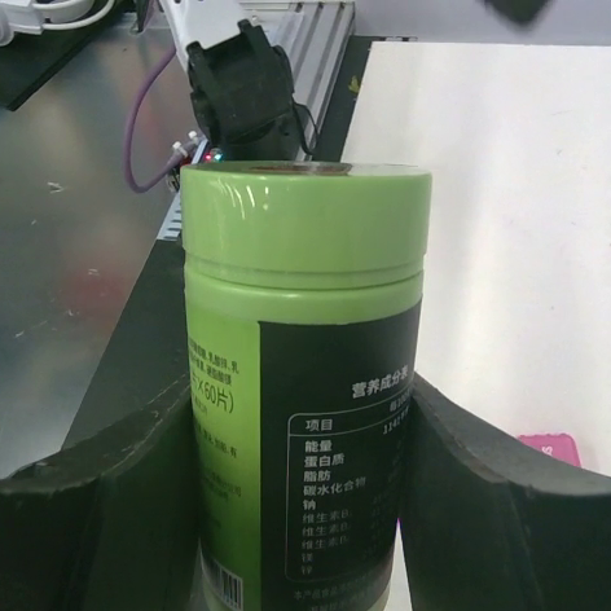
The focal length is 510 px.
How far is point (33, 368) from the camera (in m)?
0.454
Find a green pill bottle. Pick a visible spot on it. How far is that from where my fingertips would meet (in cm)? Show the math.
Where the fingertips would meet: at (300, 377), depth: about 14.9 cm
Green pill bottle: at (306, 253), depth: about 8.3 cm
Forward = object depth - fingertip depth = 8.3 - 14.9 = -6.6 cm
Right of the fingertips: about 0.1 cm
Down from the fingertips: about -2.8 cm
Straight-line distance = sqrt(forward^2 + right^2 + down^2) = sqrt((-6.6)^2 + 0.1^2 + (-2.8)^2) = 7.2 cm
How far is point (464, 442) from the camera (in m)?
0.089
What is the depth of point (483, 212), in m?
0.478
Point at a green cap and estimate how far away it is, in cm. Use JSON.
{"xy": [294, 225], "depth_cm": 8.2}
